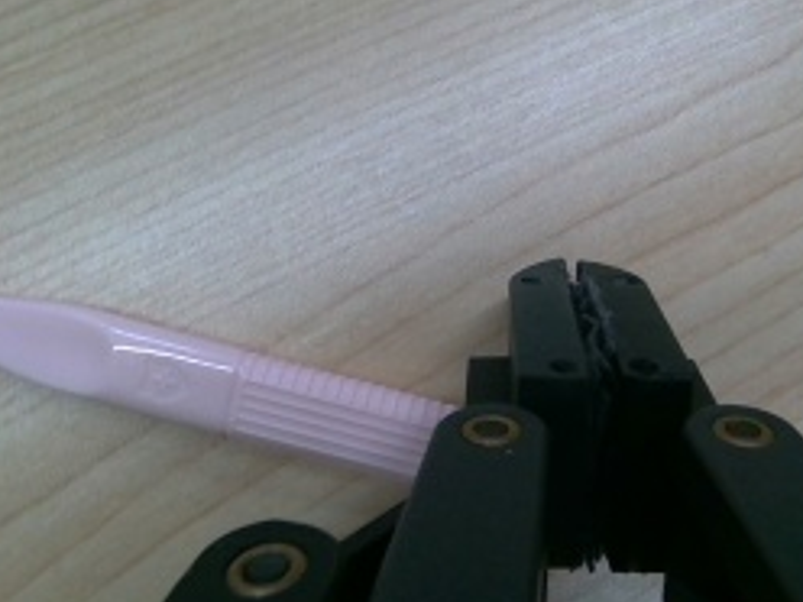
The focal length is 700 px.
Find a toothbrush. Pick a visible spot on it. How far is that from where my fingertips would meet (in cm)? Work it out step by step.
Where the fingertips would meet: pixel (565, 351), depth ≈ 11.2 cm
Toothbrush: pixel (179, 377), depth ≈ 10.1 cm
Ahead = object depth - fingertip depth = 10.1 - 11.2 = -1.1 cm
Right of the fingertips ≈ -5.7 cm
Down from the fingertips ≈ 0.3 cm
Total distance = √(ahead² + right² + down²) = √((-1.1)² + (-5.7)² + 0.3²) = 5.8 cm
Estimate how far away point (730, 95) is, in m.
0.114
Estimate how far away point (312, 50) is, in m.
0.106
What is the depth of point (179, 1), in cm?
10.3
